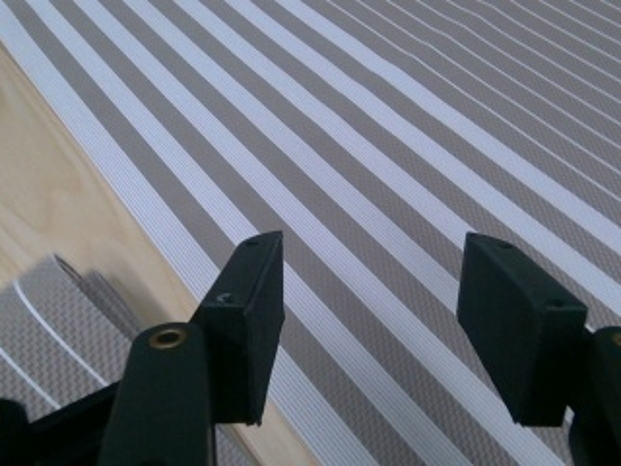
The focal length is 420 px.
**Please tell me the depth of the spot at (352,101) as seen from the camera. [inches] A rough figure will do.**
~8 inches

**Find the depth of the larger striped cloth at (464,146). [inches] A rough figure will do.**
~8 inches

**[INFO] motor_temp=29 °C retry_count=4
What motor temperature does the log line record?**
The log line records a motor temperature of 29 °C.

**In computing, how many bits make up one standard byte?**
One standard byte is made up of eight bits.

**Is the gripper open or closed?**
It is open.

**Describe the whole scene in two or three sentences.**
A large grey-brown and white striped cloth is spread over a light wooden surface. A smaller folded piece of similar fabric with thin white lines sits at the lower left. Two dark gripper fingers reach into view from the bottom of the photo.

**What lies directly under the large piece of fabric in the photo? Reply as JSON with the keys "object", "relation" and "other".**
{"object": "large piece of fabric", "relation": "on", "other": "light wooden surface"}

